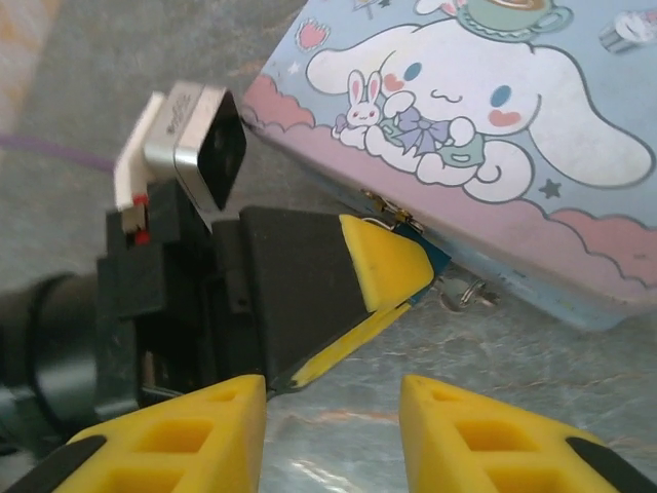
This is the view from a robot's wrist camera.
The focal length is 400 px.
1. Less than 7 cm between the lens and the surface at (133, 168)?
no
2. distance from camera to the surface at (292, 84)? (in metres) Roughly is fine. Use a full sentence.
The z-distance from the camera to the surface at (292, 84) is 0.18 m.
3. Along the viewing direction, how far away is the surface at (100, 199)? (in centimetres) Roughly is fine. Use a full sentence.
Seen from the camera, the surface at (100, 199) lies at a depth of 37 cm.
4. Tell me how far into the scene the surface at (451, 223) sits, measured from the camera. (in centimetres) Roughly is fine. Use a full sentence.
From the viewpoint of this photo, the surface at (451, 223) is 13 cm away.
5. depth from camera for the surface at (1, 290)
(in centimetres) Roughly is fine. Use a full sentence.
The surface at (1, 290) sits 43 cm from the camera.
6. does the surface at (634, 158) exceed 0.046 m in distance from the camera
yes
